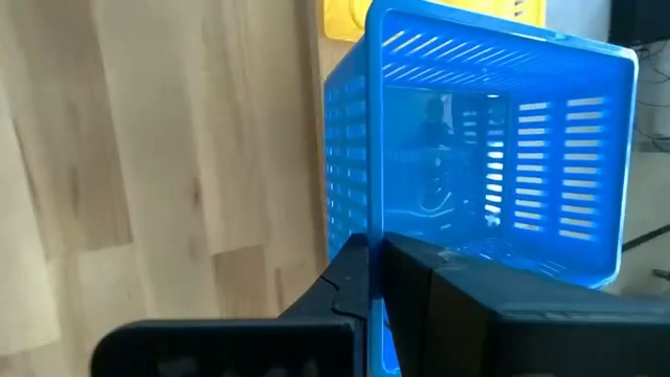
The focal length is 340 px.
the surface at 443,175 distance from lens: 22.4 cm
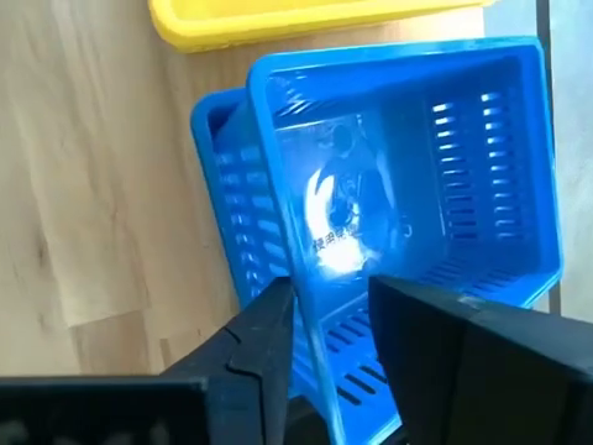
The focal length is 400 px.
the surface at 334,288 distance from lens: 27.0 cm
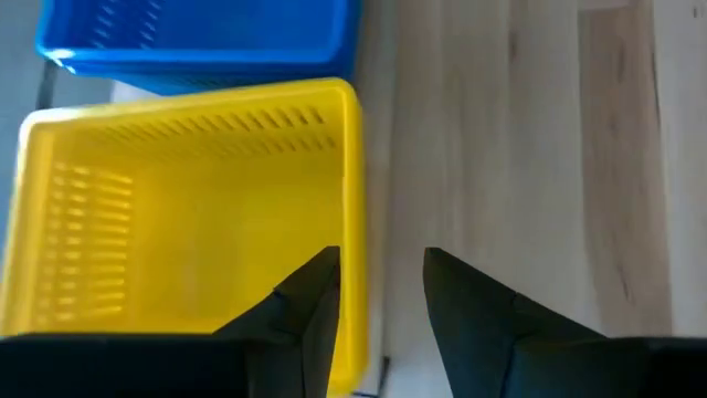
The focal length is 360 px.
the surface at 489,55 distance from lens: 24.6 cm
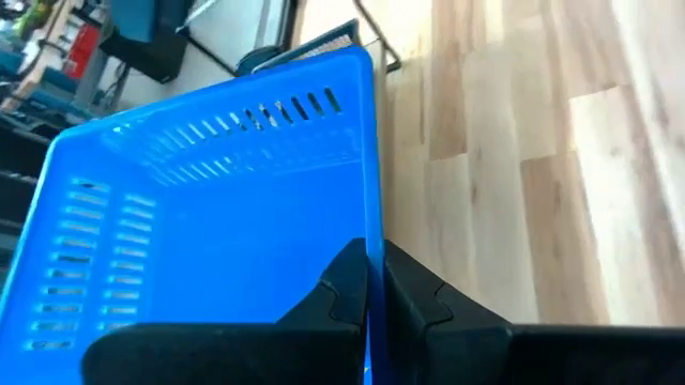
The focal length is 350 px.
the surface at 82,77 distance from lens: 263.5 cm
